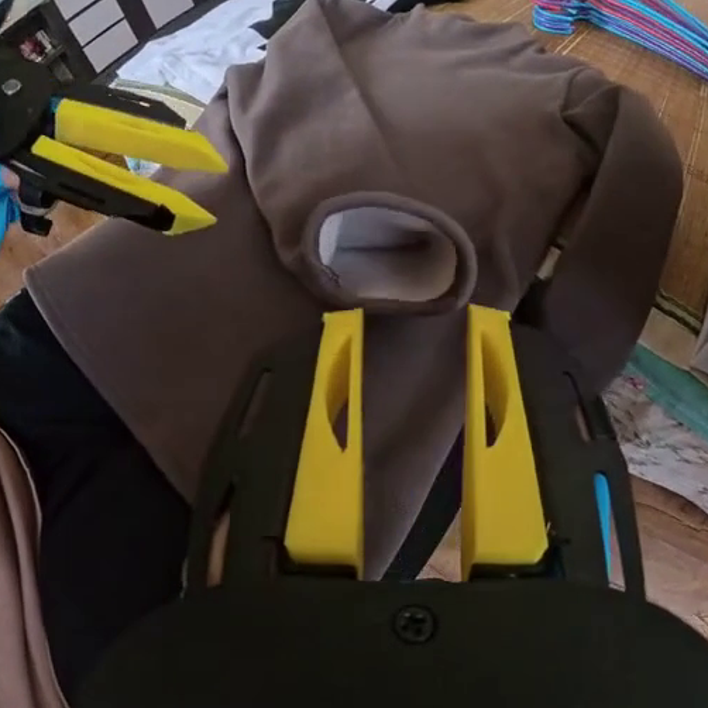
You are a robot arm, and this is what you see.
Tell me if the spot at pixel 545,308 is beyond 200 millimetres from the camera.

Yes

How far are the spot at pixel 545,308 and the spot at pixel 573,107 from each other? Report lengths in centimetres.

23.1 centimetres

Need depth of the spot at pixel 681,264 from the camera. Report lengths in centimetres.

26.9 centimetres

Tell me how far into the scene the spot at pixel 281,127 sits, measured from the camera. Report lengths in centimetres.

39.4 centimetres

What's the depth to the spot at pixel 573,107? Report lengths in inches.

12.1 inches

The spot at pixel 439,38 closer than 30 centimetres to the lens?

No

